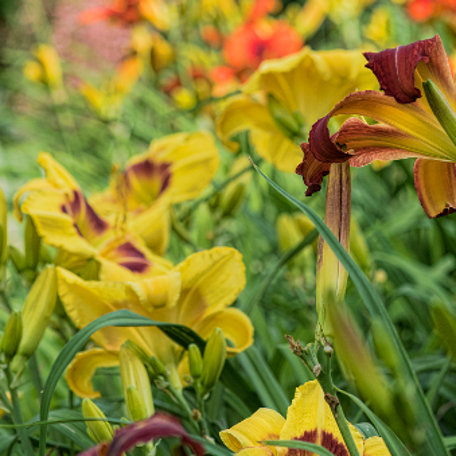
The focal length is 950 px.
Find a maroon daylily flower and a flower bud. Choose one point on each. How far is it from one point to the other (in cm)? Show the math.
Maroon daylily flower: at (417, 117), depth ≈ 49.8 cm
Flower bud: at (342, 232), depth ≈ 48.4 cm
Gap across the image ≈ 7.2 cm
Depth gap = 49.8 − 48.4 = 1.4 cm
Distance = √(gap across the image² + depth gap²) = √(7.2² + 1.4²) = 7.3 cm
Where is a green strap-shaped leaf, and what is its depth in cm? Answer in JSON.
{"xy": [392, 334], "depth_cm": 48.4}
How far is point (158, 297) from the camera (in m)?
0.59
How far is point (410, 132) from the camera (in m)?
0.50
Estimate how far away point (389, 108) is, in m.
0.50
